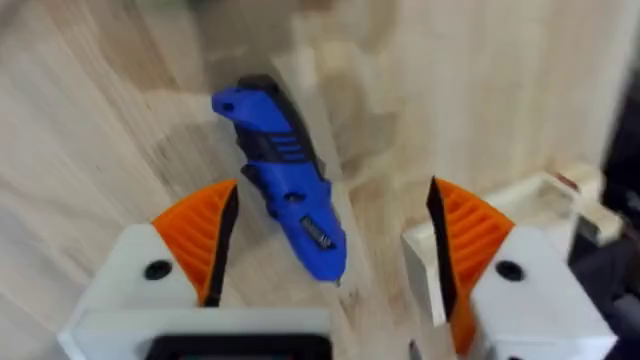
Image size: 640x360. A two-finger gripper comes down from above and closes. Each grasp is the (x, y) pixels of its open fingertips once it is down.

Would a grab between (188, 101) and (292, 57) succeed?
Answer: No

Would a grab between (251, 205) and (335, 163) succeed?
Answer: Yes

